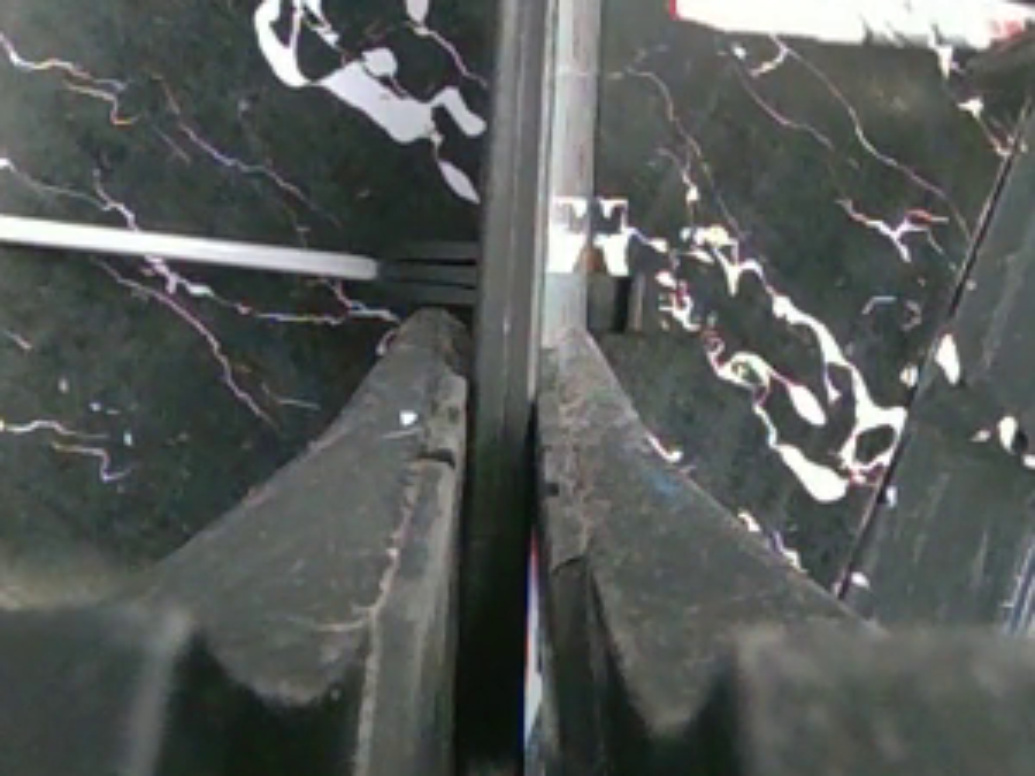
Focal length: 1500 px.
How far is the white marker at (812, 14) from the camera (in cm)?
29.4
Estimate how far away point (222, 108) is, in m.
0.32
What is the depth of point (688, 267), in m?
0.38
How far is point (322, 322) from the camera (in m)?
0.32
